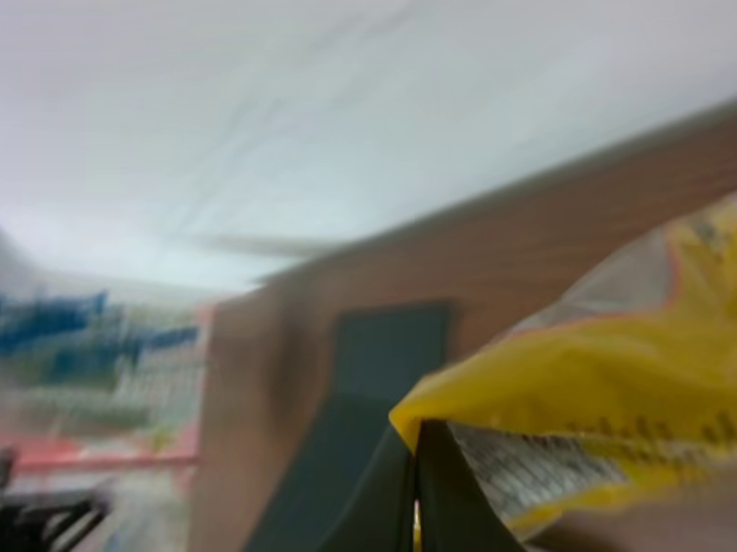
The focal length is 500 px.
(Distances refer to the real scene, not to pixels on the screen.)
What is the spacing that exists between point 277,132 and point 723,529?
27.5 centimetres

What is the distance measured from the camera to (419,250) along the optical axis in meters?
0.39

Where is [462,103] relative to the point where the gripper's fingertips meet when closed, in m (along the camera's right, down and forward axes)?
(0.036, -0.114, 0.131)

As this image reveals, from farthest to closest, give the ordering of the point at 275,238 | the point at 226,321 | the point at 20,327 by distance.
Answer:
the point at 20,327 > the point at 226,321 > the point at 275,238

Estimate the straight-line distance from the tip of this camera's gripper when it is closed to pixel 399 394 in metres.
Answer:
0.30

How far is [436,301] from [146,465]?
3.686ft

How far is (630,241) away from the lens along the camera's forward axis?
222 millimetres

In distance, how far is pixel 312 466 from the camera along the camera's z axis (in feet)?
1.47

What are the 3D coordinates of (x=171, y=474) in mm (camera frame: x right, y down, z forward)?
(-471, 478, 1236)

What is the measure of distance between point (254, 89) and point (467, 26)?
0.12 m

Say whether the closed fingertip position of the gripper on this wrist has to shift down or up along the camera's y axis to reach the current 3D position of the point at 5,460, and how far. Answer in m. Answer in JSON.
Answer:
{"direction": "down", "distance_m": 0.159}

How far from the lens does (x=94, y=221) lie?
1.835ft

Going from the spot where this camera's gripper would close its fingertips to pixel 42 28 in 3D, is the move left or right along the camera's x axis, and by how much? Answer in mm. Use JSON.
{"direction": "left", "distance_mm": 152}

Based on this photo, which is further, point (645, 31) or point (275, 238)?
point (275, 238)

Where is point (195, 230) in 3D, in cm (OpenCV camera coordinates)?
(-18.3, -4.9, 55.0)

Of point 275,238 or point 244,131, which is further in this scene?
point 275,238

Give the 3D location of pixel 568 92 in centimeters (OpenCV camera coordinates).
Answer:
(8.5, -7.8, 20.3)

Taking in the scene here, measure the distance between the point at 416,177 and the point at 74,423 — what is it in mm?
1175

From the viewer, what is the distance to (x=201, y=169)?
36.8 cm

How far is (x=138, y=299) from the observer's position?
1.24 m

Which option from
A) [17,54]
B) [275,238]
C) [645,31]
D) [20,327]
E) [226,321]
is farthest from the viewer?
[20,327]

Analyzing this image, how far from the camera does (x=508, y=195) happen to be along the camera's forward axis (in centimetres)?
30.3

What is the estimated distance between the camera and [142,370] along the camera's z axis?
4.041 feet

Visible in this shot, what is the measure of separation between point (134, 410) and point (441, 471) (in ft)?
4.31

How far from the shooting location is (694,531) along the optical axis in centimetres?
18.1

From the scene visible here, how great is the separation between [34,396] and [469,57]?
4.213 ft

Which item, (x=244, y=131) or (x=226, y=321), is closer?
(x=244, y=131)
